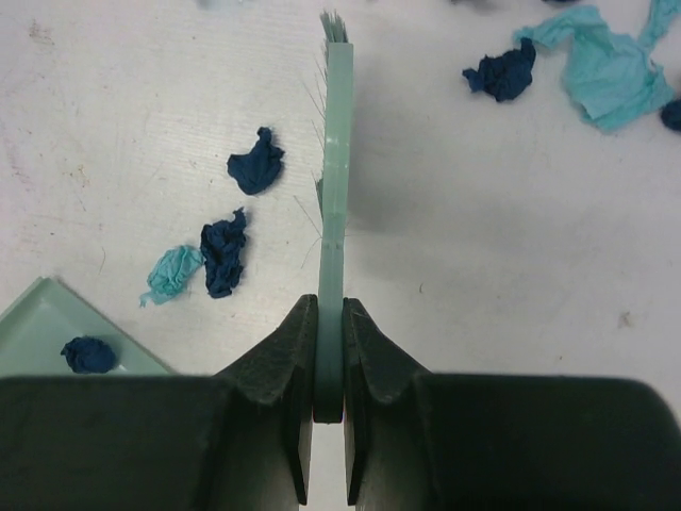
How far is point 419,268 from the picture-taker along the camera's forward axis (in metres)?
0.293

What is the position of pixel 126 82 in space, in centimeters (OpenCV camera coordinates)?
(-14.5, -11.7, 28.4)

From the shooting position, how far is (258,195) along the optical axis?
0.954 ft

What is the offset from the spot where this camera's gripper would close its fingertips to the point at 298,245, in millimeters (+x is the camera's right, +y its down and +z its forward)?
(-25, -25, 145)

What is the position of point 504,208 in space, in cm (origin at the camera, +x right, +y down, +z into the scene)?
(11.3, -3.1, 28.4)

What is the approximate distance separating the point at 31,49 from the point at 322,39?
7.88 inches

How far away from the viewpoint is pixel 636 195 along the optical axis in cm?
27.8

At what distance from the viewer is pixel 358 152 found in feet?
0.929

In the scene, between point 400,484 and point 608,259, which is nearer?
point 400,484

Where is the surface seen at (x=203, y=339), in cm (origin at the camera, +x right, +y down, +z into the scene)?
(-9.9, 6.3, 30.8)

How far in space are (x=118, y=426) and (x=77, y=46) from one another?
336 mm

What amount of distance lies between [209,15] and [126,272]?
187 millimetres

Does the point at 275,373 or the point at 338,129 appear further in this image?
the point at 338,129

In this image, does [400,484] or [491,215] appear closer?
[400,484]

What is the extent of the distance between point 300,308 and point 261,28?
223 millimetres

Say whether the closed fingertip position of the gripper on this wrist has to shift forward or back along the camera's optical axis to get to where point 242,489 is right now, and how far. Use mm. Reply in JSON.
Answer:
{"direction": "back", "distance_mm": 112}

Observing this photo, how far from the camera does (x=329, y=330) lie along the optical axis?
0.129 meters

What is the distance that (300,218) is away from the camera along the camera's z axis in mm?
292

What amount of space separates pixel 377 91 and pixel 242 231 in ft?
0.431

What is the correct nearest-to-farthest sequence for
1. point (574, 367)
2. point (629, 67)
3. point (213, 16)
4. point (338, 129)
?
point (338, 129) < point (629, 67) < point (213, 16) < point (574, 367)

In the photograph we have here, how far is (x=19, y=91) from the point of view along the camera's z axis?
0.945ft

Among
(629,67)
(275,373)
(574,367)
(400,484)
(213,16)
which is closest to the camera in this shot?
(400,484)

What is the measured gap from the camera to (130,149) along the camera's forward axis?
29.0cm

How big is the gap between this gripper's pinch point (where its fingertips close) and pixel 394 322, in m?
0.158

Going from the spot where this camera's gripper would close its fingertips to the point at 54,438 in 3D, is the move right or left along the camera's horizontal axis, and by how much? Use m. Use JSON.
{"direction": "left", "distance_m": 0.018}

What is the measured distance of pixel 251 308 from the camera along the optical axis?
0.303 metres

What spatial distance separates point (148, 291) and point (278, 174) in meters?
0.128
